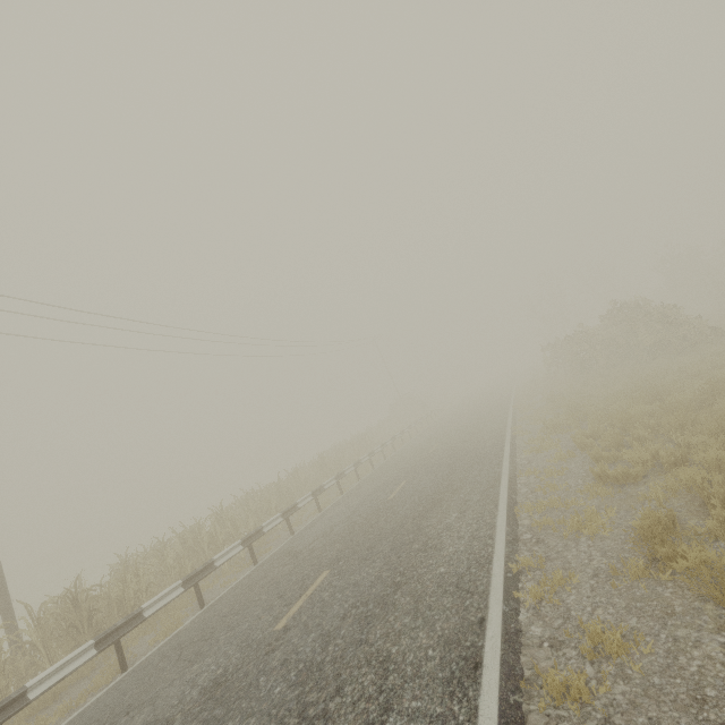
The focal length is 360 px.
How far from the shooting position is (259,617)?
6.69m

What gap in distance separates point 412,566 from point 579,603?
275 centimetres

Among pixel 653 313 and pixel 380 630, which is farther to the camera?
pixel 653 313

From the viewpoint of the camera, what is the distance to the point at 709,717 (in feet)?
8.79

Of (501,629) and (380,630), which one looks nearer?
(501,629)

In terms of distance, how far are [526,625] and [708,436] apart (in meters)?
5.57

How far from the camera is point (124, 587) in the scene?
9.45 m

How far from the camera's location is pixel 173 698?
17.1ft

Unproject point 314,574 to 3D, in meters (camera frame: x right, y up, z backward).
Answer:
(-1.02, -4.50, -7.68)

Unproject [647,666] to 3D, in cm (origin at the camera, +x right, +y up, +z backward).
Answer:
(254, -271, -323)

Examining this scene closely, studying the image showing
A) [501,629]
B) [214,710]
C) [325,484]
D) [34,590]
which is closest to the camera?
[501,629]

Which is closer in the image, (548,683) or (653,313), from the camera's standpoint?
(548,683)

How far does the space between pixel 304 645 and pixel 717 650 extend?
185 inches

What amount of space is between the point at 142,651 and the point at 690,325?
22704 millimetres

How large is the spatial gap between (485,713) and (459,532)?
3.90 metres

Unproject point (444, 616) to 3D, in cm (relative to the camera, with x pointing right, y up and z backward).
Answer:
(107, -331, -471)

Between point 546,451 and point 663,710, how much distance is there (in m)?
8.42

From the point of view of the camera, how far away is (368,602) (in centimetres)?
572

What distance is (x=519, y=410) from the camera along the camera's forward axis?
64.7ft

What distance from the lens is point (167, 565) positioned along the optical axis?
11.2 meters

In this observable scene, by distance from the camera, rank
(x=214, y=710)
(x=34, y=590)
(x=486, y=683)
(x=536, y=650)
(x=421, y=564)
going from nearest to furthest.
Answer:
(x=486, y=683), (x=536, y=650), (x=214, y=710), (x=421, y=564), (x=34, y=590)

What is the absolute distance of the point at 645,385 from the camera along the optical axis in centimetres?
1277

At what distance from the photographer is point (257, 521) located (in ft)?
48.7
